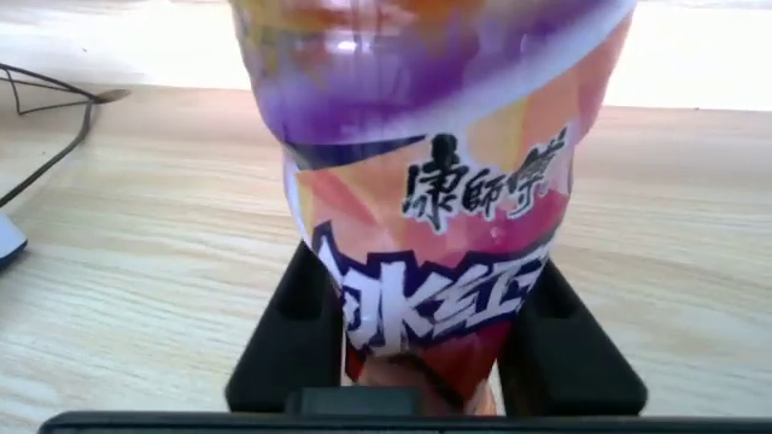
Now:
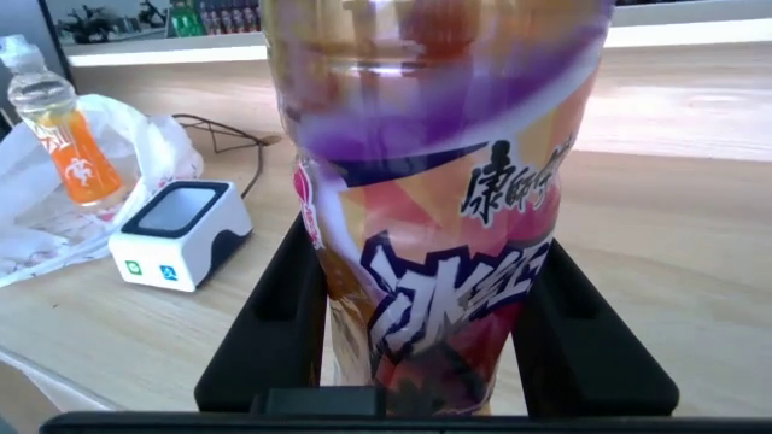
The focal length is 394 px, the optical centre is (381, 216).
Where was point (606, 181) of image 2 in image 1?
[592, 143]
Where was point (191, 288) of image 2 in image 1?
out of view
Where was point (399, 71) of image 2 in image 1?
moved
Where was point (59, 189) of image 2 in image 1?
out of view
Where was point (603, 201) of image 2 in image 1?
[597, 173]
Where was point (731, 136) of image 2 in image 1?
[748, 78]
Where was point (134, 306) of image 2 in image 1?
out of view
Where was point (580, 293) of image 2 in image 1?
on the gripper
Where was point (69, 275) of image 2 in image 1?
out of view
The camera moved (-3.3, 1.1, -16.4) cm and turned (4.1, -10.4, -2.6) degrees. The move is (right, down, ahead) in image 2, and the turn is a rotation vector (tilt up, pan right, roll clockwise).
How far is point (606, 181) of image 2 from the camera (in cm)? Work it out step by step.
In image 1: (592, 143)
Lens distortion: small
Corrected for the turn = (592, 143) rotated by (-4.1, 10.4, 2.6) degrees = (695, 177)
Parallax in x = 695 - 606 = 89 px
Pixels from centre = 695 - 381 = 314 px
Depth = (focal length × move right - pixels from centre × move ahead) / parallax = (394 × (-3.3) - 314 × (-16.4)) / 89 = (-1300.2 - (-5149.6)) / 89 = 3849.4 / 89 = 43.3 cm
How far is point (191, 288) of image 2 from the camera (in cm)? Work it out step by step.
In image 1: out of view, so can't triangulate
Depth by eye ≈ 38.2 cm
